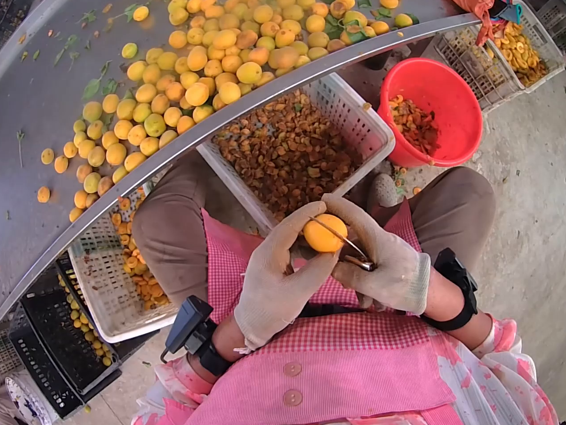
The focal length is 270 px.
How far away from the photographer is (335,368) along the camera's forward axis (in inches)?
8.43

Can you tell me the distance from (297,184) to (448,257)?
0.529m

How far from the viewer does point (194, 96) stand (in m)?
0.403

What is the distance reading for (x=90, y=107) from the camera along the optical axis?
44.0 cm

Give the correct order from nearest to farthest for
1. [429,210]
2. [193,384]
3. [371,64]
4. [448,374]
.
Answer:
[448,374], [193,384], [429,210], [371,64]

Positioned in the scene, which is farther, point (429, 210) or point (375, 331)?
point (429, 210)

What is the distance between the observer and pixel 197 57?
1.329 ft

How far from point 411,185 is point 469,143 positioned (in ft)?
0.899

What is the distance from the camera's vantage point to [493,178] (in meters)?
0.824

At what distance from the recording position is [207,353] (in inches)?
9.82

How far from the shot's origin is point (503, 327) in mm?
244

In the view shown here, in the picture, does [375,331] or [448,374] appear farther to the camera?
[375,331]

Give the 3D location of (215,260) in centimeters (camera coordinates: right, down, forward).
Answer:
(-12.1, 8.5, 47.4)

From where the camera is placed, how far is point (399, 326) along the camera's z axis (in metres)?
0.263

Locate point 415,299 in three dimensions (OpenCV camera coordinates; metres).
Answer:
(0.124, 0.080, 0.224)

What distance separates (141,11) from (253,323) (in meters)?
0.697

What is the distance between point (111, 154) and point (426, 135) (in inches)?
34.73

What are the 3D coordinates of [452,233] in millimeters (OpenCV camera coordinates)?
(276, 30, 384)

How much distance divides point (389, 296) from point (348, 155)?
1.982ft

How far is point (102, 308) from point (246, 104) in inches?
27.10

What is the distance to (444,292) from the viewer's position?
23.0cm

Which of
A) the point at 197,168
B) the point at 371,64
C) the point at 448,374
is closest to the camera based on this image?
the point at 448,374

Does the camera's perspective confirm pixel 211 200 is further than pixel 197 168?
Yes
